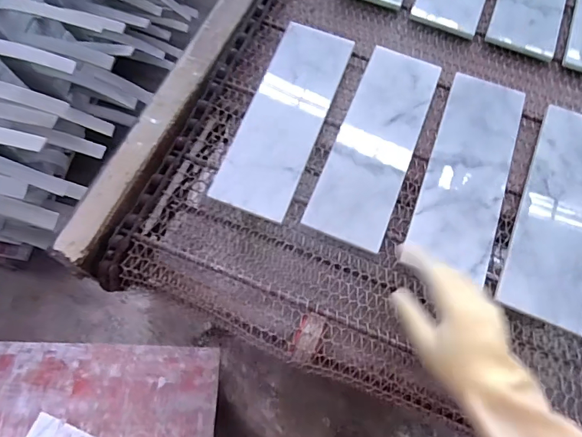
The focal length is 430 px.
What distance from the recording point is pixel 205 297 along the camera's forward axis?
1.794 ft

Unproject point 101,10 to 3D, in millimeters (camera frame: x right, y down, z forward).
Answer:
(-557, -609, 1274)

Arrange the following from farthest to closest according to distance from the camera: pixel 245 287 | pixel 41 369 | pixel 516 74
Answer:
pixel 41 369 → pixel 516 74 → pixel 245 287

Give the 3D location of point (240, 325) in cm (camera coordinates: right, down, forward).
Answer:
(-6.2, 13.2, 53.3)

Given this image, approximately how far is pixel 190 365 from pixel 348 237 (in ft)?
2.18

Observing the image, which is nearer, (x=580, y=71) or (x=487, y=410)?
(x=487, y=410)

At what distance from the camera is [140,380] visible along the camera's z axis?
102.4cm

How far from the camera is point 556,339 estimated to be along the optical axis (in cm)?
51.0

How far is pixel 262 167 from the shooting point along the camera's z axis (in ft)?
1.93

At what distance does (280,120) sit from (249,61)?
130 mm

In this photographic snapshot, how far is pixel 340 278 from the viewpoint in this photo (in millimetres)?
542

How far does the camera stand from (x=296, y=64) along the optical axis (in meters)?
0.66

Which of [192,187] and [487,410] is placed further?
[192,187]

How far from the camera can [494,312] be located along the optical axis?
1.339 feet

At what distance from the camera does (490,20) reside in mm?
718

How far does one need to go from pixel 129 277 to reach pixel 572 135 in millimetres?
645

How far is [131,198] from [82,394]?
26.29 inches

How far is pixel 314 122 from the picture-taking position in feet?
2.01

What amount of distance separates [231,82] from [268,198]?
203 mm

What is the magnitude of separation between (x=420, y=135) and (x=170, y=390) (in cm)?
81.0

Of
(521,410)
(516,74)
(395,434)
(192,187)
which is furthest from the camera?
(395,434)

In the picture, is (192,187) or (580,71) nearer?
(192,187)

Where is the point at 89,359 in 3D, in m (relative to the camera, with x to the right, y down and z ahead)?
(-0.490, 0.344, 1.055)
